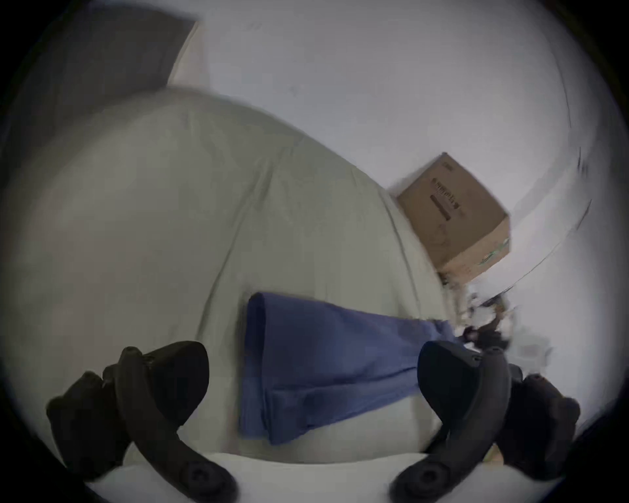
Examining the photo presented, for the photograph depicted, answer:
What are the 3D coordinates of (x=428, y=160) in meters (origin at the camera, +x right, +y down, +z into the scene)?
(0.722, -0.580, 0.942)

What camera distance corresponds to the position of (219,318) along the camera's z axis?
161 millimetres

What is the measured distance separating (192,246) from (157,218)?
0.231 feet

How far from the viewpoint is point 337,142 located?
0.85m

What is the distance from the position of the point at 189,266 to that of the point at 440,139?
129.7 centimetres

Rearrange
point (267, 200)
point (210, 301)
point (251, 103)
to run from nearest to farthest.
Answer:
point (210, 301), point (267, 200), point (251, 103)

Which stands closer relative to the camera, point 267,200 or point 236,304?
point 236,304

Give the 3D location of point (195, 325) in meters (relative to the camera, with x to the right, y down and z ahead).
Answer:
(-0.112, 0.069, 0.144)

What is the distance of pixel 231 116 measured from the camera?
538 millimetres

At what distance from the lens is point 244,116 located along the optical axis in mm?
582

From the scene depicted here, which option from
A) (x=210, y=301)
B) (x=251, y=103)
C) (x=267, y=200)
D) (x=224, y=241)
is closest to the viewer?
(x=210, y=301)

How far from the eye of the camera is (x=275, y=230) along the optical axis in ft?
0.89

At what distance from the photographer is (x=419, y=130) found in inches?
30.91

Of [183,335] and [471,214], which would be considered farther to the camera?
[471,214]

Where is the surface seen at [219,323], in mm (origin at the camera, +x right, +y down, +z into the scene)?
(-93, 69, 158)

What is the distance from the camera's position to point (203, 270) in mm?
180

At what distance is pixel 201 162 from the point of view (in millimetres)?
288

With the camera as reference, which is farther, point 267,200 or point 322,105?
point 322,105

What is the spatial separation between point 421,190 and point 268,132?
3.233 feet

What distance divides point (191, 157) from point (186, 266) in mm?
256

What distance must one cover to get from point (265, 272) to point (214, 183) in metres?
0.18

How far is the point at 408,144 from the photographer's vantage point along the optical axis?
2.837ft

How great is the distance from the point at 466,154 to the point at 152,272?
156.0 centimetres
